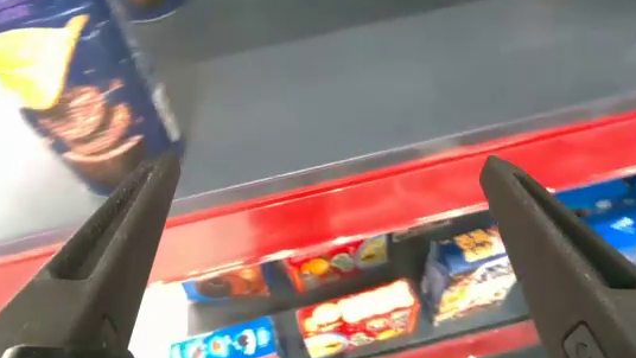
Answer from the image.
Q: What's the camera's distance to point column 245, row 19?
A: 32.2 centimeters
Q: Depth to the blue can at pixel column 61, row 66, please.
A: 15.4 centimeters
Q: Between point column 597, row 245 and the blue can at pixel column 61, row 66, how far is it?
A: 18.9 centimeters
Q: Quick one: point column 118, row 302 or point column 337, row 32, which is farther out from the camera?
A: point column 337, row 32
Q: How far away from the viewer does point column 597, row 245 sit?
A: 8.8 centimeters
Q: Give me the range from the camera to point column 465, row 353.
A: 51.7 centimeters
Q: Which one is more in the foreground, point column 86, row 32 or point column 577, row 168?
A: point column 86, row 32
